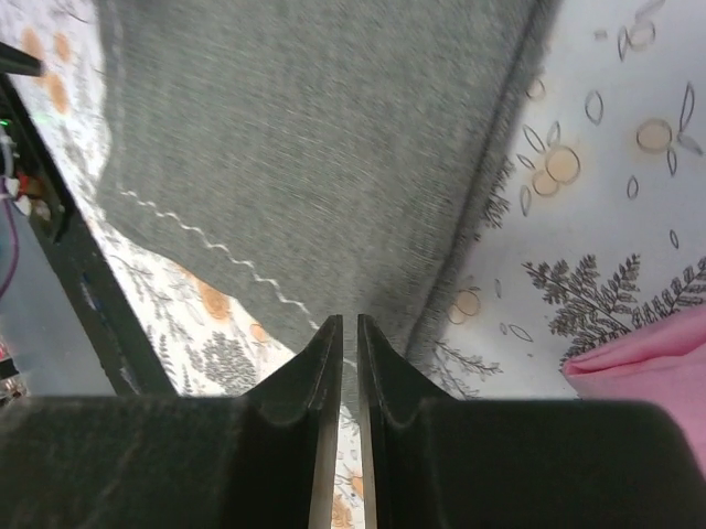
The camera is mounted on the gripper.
depth check: the spot at column 129, row 139 vs the spot at column 501, row 421, which is farther
A) the spot at column 129, row 139
B) the spot at column 501, row 421
Answer:
A
Any idea how far the spot at column 524, row 138 is from the spot at column 501, row 421?
A) 12.5 centimeters
B) 23.9 centimeters
C) 6.6 centimeters
Answer:
A
the spot at column 60, row 227 vs the spot at column 431, row 322, which is further away
A) the spot at column 60, row 227
B) the spot at column 431, row 322
Answer:
A
Give me the range from the camera to the spot at column 524, row 138.
A) 19.4 centimeters
B) 13.8 centimeters
C) 27.3 centimeters
Answer:
B
Quick one: depth of the spot at column 351, row 78?
A) 16.7 centimeters
B) 10.6 centimeters
Answer:
A
Estimate, in the real 3D scene, the distance from the spot at column 351, row 78 to the spot at column 129, row 139.
A) 11.6 centimeters
B) 7.6 centimeters
C) 5.0 centimeters
D) 17.6 centimeters
Answer:
D
